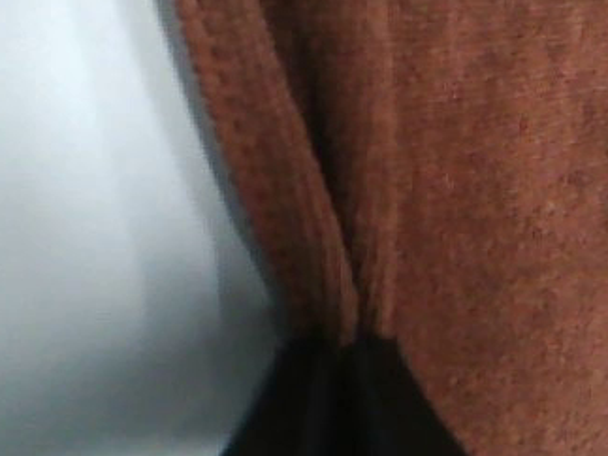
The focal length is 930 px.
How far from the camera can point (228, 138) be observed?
11.2 centimetres

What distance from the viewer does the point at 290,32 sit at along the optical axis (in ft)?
0.385

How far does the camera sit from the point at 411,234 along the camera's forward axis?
137 millimetres

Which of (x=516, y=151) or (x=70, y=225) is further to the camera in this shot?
(x=516, y=151)

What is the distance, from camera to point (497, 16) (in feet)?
0.453

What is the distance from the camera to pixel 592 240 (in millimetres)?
163

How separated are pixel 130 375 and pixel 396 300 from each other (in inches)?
1.68

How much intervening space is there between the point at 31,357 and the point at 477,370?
0.075 m

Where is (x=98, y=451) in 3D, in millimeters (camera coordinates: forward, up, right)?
(113, -26, -24)

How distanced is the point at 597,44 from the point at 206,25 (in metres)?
0.077

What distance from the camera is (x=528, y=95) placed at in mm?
146

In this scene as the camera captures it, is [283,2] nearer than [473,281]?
Yes

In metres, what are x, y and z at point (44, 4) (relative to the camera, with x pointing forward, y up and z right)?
(0.097, 0.023, -0.027)

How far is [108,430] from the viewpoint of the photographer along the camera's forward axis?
0.114 metres

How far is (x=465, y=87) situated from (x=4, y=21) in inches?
2.72

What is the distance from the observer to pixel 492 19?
138mm

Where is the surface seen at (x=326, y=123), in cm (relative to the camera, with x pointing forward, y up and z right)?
(12.3, 1.4, 0.3)

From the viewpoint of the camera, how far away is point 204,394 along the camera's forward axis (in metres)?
0.121

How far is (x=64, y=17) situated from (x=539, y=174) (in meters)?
0.084

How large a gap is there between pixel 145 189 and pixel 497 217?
0.063 meters
